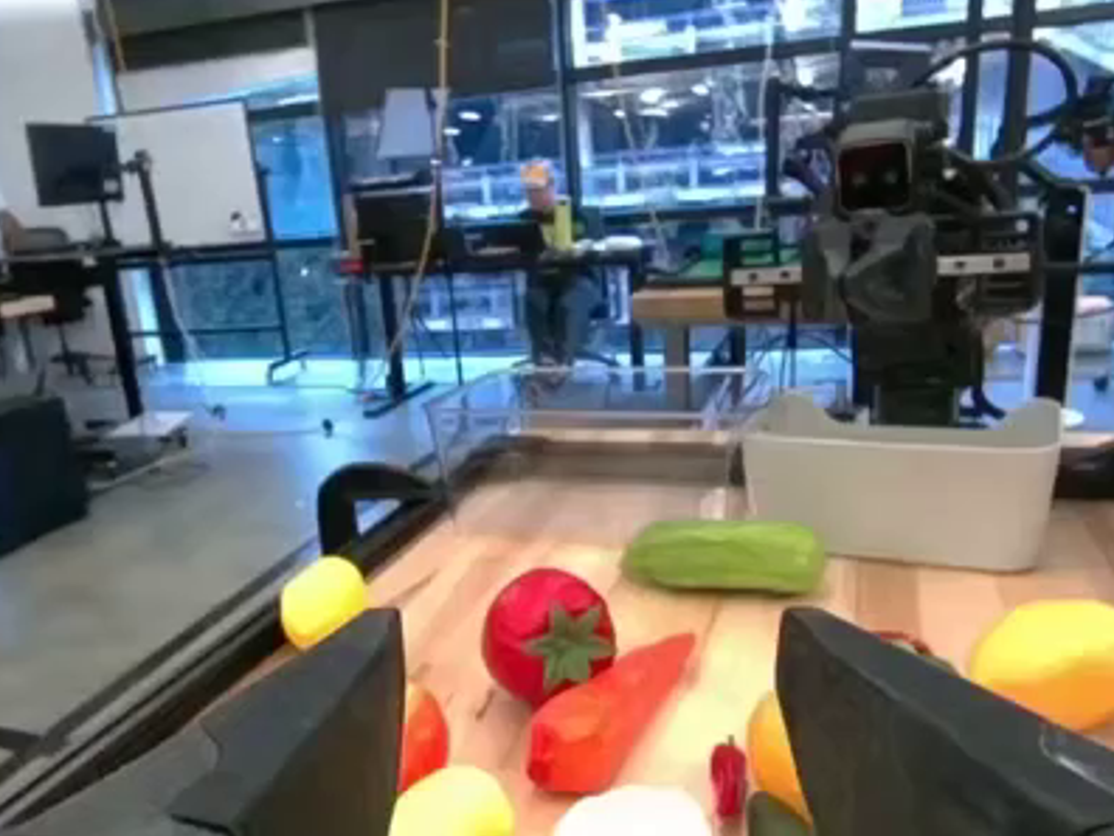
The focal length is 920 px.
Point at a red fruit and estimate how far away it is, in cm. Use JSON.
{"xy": [549, 637], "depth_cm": 43.0}
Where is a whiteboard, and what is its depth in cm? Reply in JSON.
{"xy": [195, 139], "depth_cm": 440.0}
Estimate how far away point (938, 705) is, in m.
0.078
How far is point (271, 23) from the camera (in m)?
4.355
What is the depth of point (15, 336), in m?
3.867
